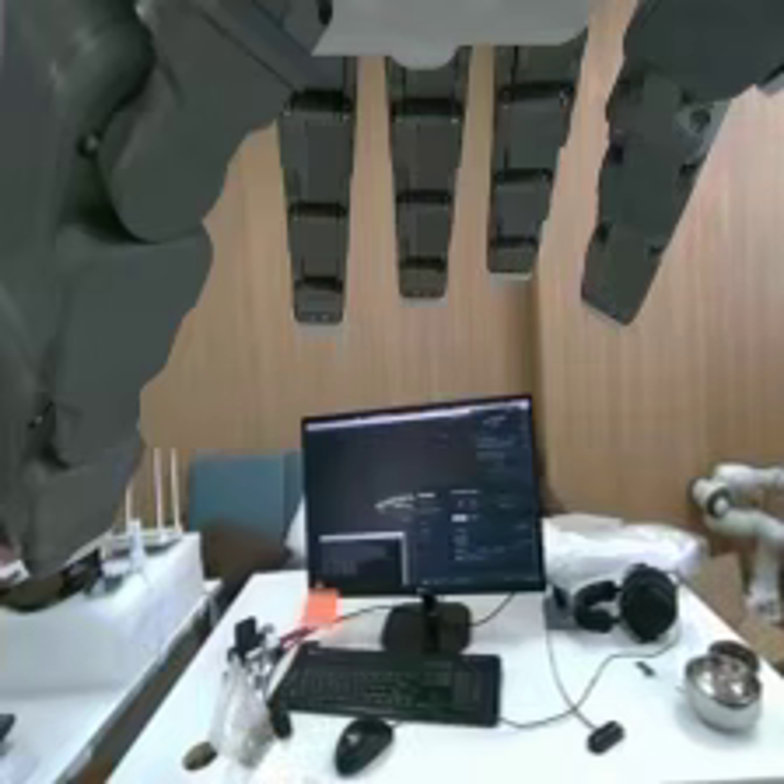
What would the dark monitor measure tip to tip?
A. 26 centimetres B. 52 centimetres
B
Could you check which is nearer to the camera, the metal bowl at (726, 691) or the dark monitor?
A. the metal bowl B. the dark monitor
A
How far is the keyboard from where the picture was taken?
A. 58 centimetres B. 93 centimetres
B
